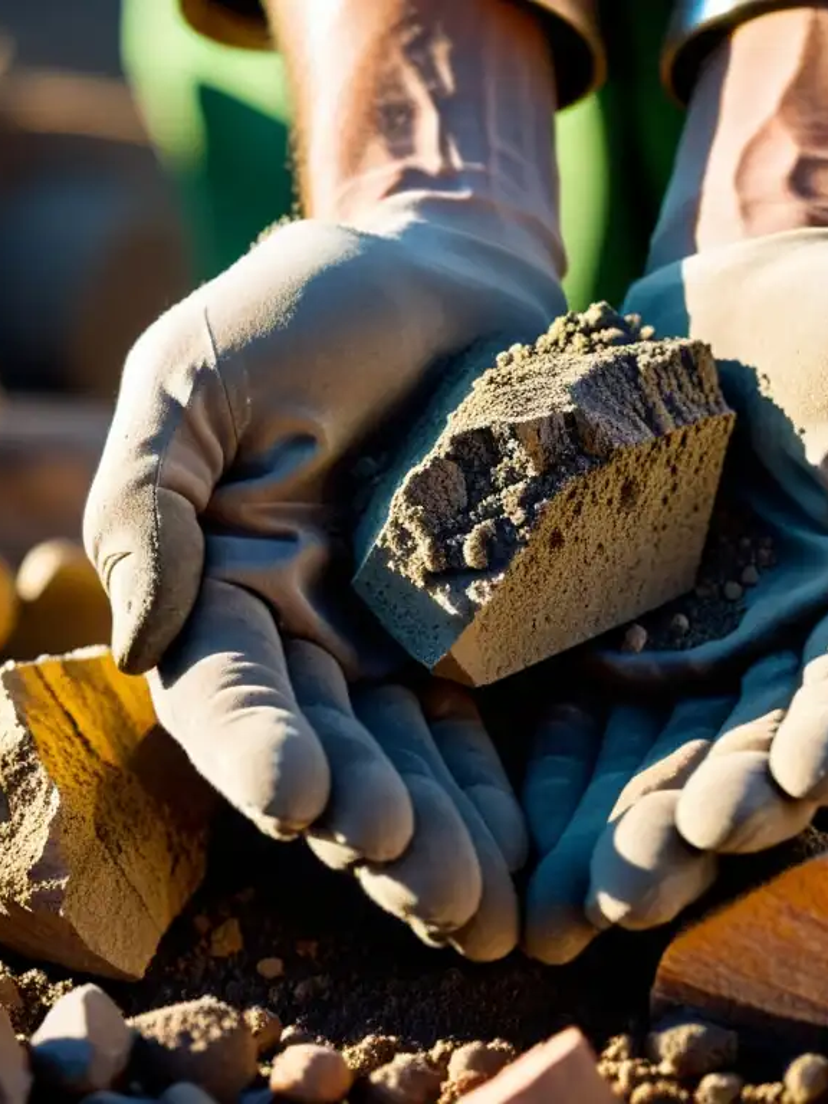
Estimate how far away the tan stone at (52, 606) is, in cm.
69.7
